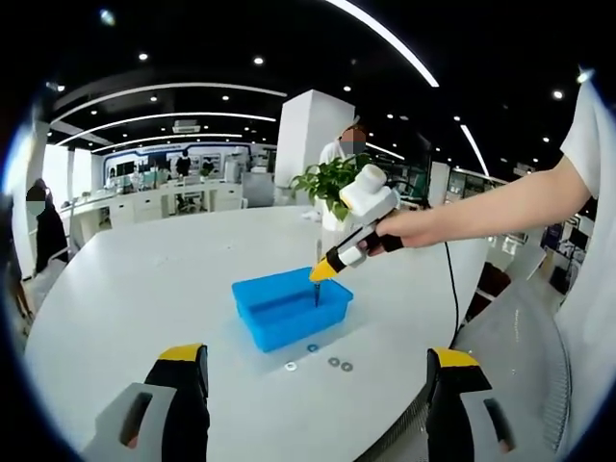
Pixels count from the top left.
Pick the nearer of the spot at column 430, row 235 and the blue container seen at column 289, row 309. Answer: the spot at column 430, row 235
Next: the spot at column 309, row 179 or the spot at column 409, row 404, which is closer to the camera? Answer: the spot at column 409, row 404
Nearer to camera: the spot at column 258, row 314, or the spot at column 280, row 355? Answer: the spot at column 280, row 355
How much further from the camera does the spot at column 204, row 127 appear to be than the spot at column 425, row 334? Answer: 3541mm
